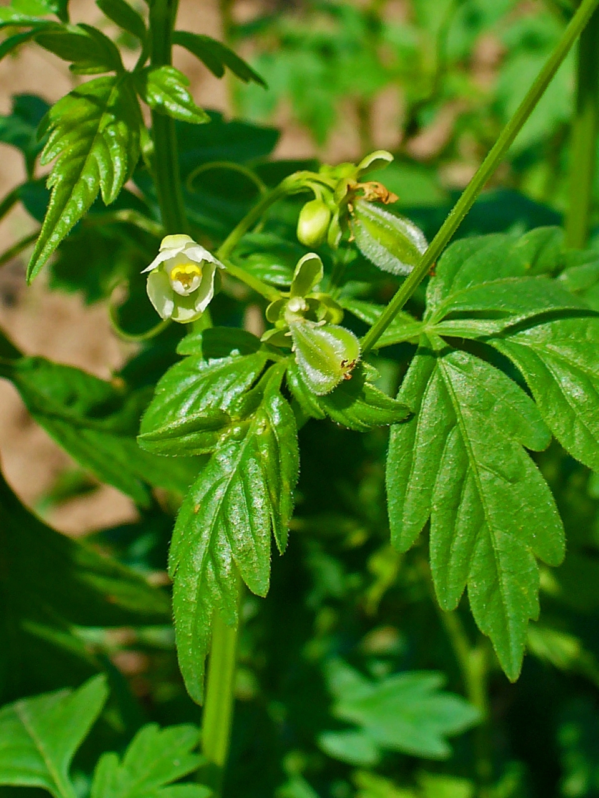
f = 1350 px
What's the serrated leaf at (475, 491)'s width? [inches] 0.5
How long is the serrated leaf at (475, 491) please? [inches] 1.1
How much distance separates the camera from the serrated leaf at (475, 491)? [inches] 4.4
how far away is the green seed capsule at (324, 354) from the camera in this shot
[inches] 4.2
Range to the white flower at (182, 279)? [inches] 4.3
